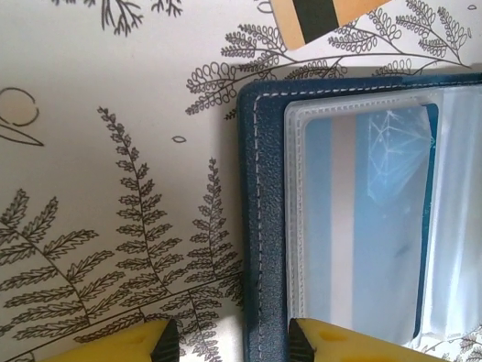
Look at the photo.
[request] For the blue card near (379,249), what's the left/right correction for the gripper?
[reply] right by 4.8 centimetres
